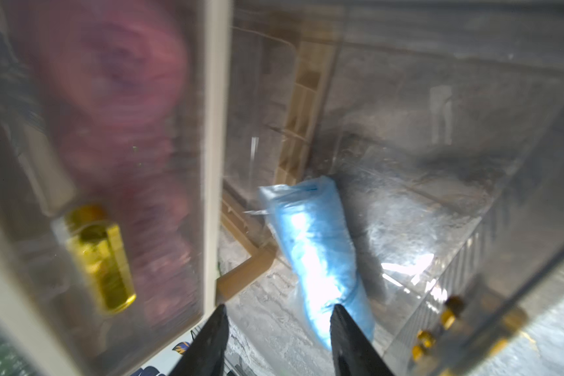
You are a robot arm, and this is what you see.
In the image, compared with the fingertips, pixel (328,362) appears lower.
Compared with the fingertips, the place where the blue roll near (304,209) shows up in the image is higher.
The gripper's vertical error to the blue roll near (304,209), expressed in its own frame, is 1.0 inches up.
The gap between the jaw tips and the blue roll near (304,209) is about 2.0 inches.
